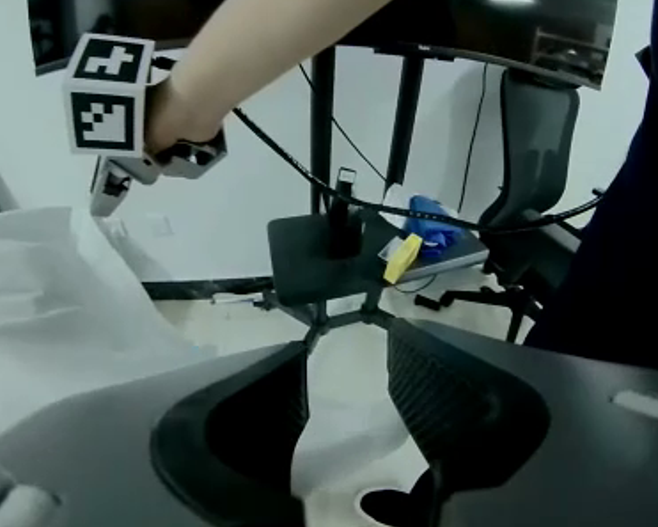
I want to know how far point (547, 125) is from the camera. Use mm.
The camera is 701 millimeters from point (547, 125).
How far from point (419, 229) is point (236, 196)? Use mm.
Estimated: 629 millimeters.
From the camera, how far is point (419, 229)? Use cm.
53.6 centimeters, roughly.
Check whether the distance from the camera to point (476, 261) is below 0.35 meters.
No
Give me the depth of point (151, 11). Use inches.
The camera is 8.2 inches from point (151, 11).
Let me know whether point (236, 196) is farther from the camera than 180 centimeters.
No
